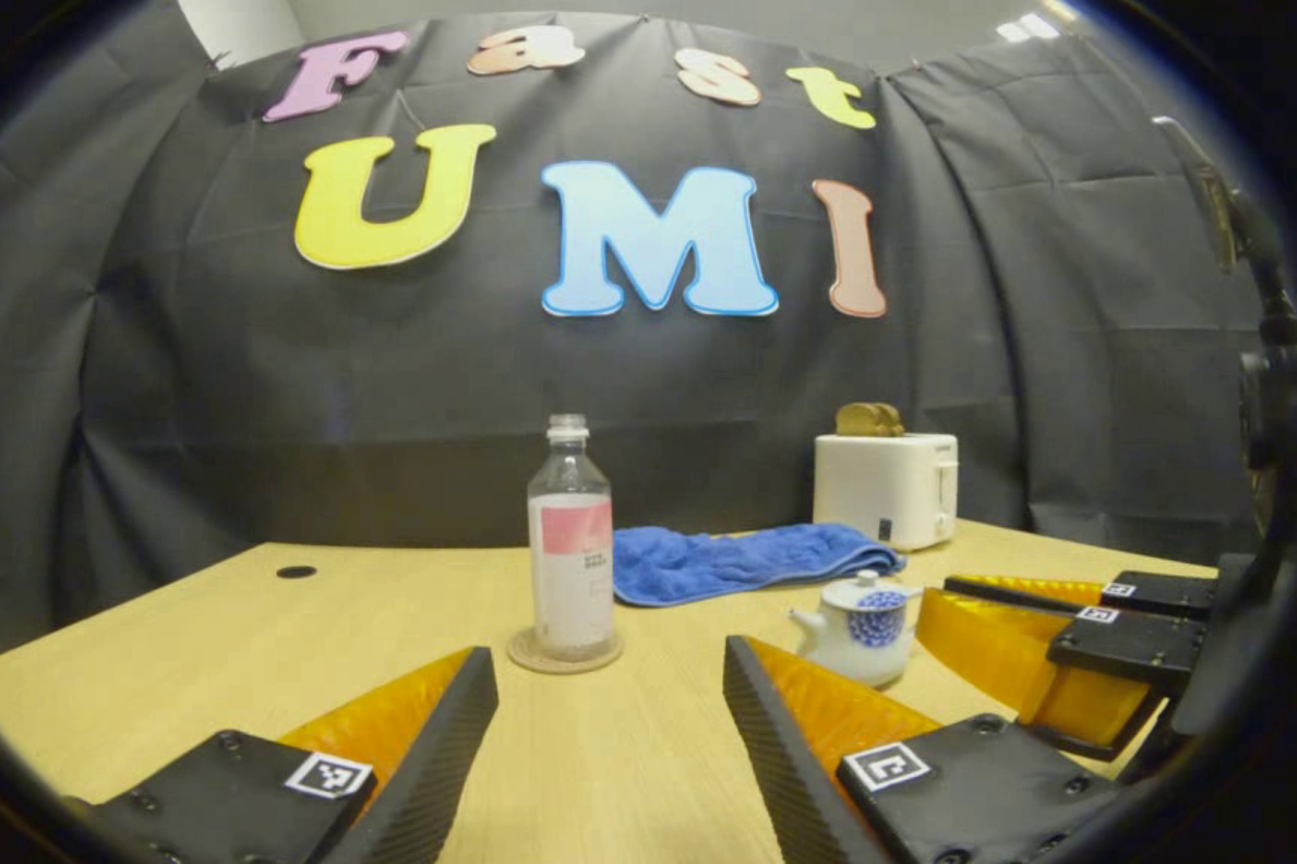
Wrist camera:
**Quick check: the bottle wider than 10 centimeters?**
No

